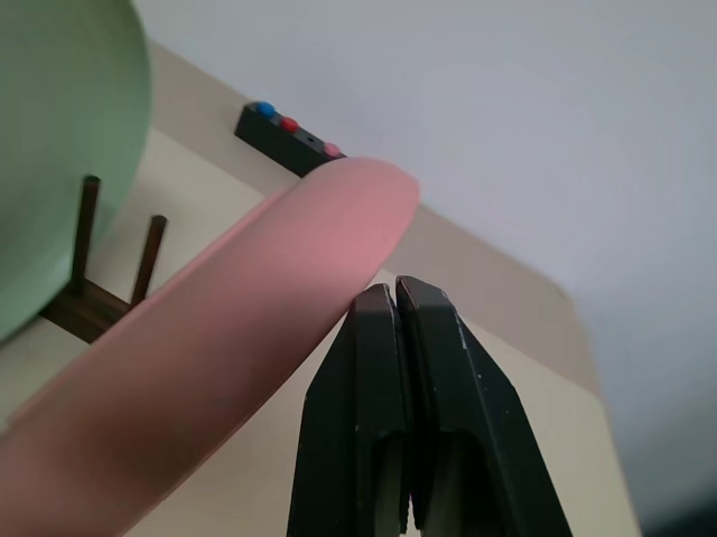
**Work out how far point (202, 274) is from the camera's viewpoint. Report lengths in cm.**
8.9

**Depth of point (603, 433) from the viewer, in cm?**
42.6

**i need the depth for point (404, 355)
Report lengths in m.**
0.076

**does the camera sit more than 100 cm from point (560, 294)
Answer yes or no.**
no

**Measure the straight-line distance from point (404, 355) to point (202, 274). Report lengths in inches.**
1.7

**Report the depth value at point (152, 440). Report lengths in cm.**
7.4

